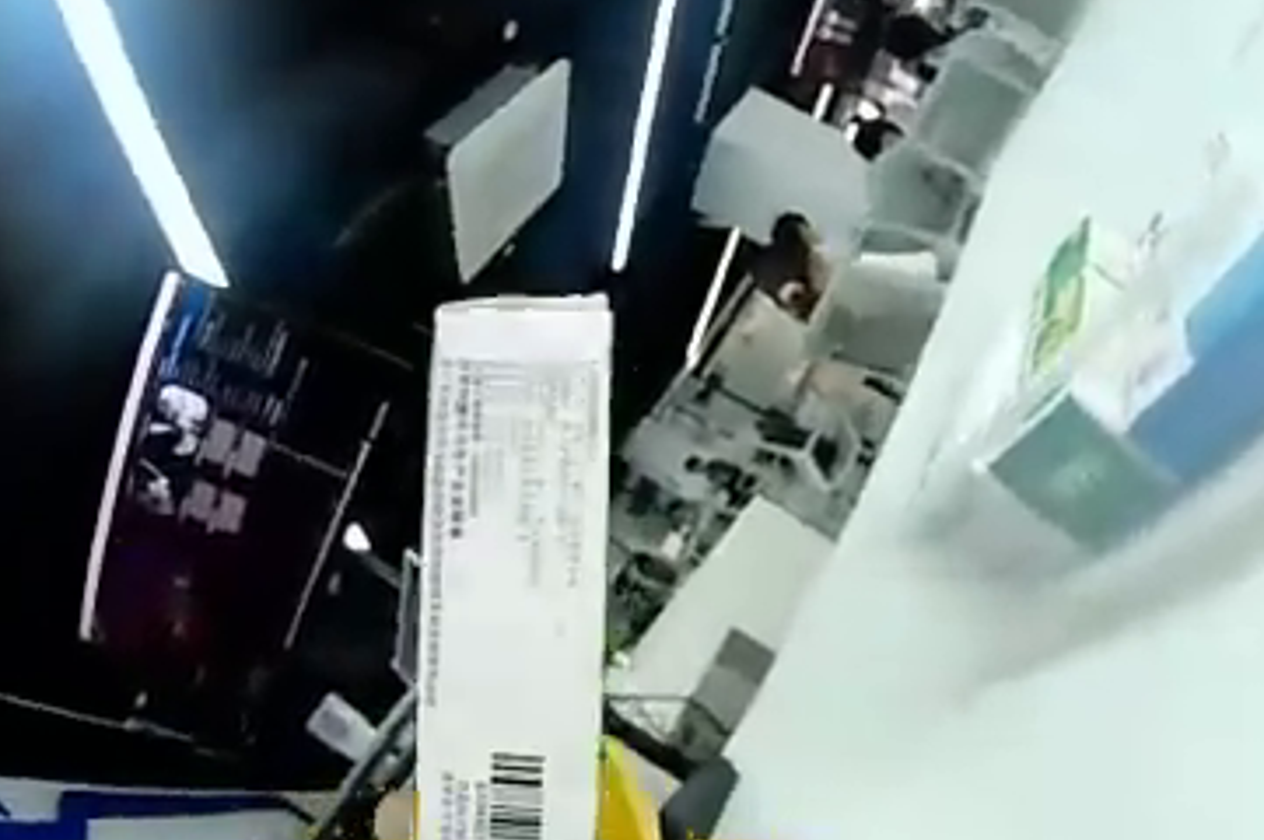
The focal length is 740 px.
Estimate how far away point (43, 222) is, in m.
1.65
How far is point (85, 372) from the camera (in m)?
2.11
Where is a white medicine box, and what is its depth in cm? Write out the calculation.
Pixel: (516, 617)
Edge pixels: (418, 660), (600, 666)
Apparent size = √((600 - 418)² + (666 - 660)²) = 182 px
Real size ≈ 2.6 cm
Distance = focal length · real size / apparent size = 740 · 2.6 / 182 = 10.6 cm
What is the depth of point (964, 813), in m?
0.21
